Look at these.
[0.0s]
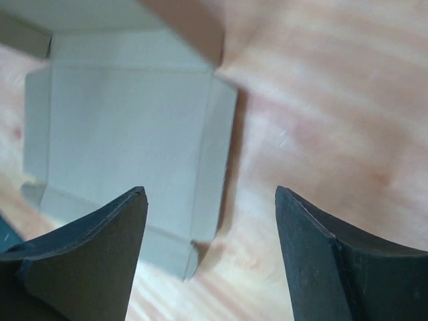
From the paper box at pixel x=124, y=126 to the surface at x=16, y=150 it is seven inches.
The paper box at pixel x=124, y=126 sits ten inches from the camera.
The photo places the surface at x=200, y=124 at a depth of nine inches.
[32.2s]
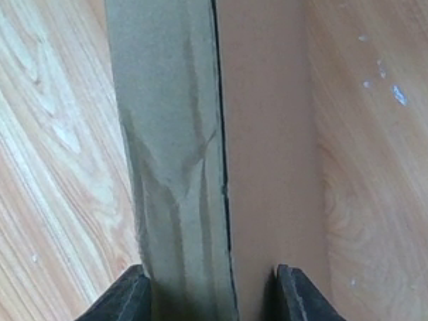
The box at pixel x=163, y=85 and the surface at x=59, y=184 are six inches apart.
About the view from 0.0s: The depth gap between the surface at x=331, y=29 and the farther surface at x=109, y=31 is three inches.
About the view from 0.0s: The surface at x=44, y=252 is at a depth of three inches.
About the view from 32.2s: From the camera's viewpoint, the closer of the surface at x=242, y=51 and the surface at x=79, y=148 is the surface at x=242, y=51.
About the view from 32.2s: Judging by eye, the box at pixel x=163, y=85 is five inches from the camera.
